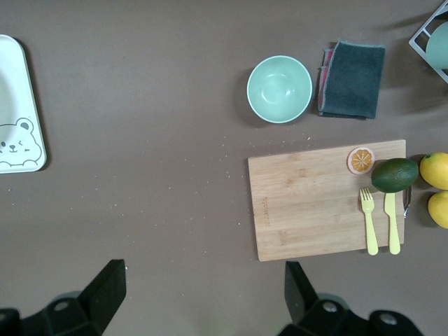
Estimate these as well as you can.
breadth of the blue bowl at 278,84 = 11.8 centimetres.
